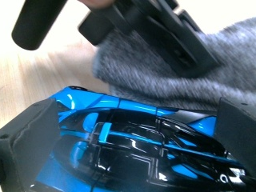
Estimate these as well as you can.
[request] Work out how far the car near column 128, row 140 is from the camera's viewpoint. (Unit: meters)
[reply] Maybe 0.088 meters.
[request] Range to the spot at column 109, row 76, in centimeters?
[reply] Roughly 11.8 centimeters from the viewpoint.
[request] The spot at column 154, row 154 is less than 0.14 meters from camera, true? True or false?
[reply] True
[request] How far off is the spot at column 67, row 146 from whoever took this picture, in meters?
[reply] It's 0.090 meters away.
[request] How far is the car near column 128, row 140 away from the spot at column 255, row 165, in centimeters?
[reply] It's about 5.1 centimeters.
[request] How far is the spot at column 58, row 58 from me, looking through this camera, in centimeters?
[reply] About 17.4 centimeters.
